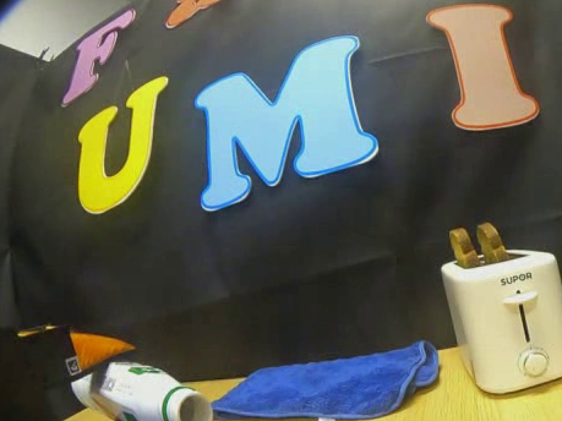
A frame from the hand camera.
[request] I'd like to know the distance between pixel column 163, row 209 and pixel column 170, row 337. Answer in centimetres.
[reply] ~29.9 centimetres
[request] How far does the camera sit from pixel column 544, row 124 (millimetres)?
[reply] ~567 millimetres
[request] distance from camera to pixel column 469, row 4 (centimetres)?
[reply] ~65.4 centimetres
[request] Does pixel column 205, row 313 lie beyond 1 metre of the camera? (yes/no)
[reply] No
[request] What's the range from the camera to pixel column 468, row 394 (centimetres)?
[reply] ~36.9 centimetres
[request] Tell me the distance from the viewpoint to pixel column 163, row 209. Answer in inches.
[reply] ~33.3 inches
